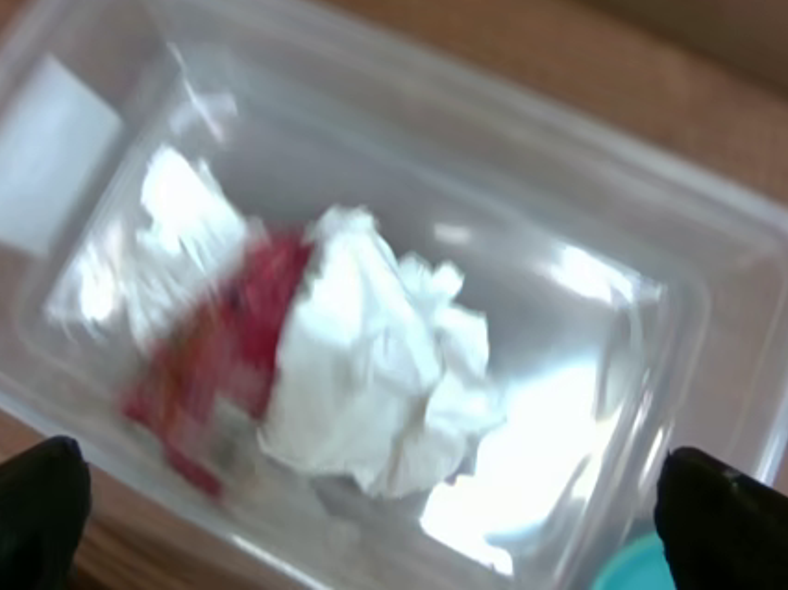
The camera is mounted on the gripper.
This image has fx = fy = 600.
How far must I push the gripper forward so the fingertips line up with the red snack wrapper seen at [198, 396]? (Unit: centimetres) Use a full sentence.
Along where the gripper points, the separation between its tips and the red snack wrapper seen at [198, 396] is 15.9 centimetres.
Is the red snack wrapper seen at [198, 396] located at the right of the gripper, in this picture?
Nope
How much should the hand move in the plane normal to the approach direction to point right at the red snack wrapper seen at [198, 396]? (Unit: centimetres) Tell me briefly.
You'd move 8.4 centimetres to the left and 11.4 centimetres down.
